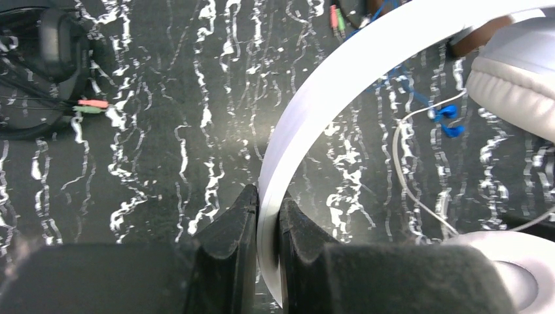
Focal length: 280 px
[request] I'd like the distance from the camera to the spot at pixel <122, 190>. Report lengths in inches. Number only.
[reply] 15.8
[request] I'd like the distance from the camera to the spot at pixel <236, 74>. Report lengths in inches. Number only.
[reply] 16.8
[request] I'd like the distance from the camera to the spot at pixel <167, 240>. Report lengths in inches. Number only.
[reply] 16.2
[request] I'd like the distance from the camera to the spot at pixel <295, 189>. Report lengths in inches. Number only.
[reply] 17.3
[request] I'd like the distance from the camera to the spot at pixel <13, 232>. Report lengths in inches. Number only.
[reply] 15.0
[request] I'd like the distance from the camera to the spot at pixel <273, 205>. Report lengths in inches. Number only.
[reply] 4.1
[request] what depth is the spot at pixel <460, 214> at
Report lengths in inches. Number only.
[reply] 18.9
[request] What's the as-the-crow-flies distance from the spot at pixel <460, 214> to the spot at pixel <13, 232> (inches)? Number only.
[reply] 26.9
